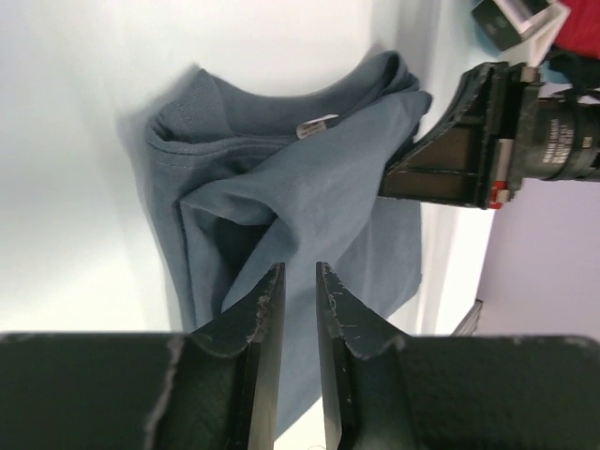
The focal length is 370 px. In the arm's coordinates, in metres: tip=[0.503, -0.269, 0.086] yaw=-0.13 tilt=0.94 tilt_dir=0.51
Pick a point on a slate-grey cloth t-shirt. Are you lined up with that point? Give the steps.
Slate-grey cloth t-shirt: pixel (250, 196)
Going straight down, the gripper lands at: (214, 234)
Error right in the picture ≈ 0.004 m
Error up in the picture ≈ 0.025 m
Picture right, in the arm's axes = (cos(yaw), sin(yaw)) = (cos(-0.13), sin(-0.13)) = (0.992, -0.130)
Picture up, in the arm's axes = (-sin(yaw), cos(yaw)) = (0.130, 0.992)
Move = error right × picture right + error up × picture up = 0.004 × (0.992, -0.130) + 0.025 × (0.130, 0.992) = (0.007, 0.024) m
Target = tip + move = (0.503, -0.269) + (0.007, 0.024) = (0.510, -0.245) m
Distance to move = √(0.007² + 0.024²) = 0.025 m
Lined up (within 0.02 m)? 0.025 ≥ 0.02, so no
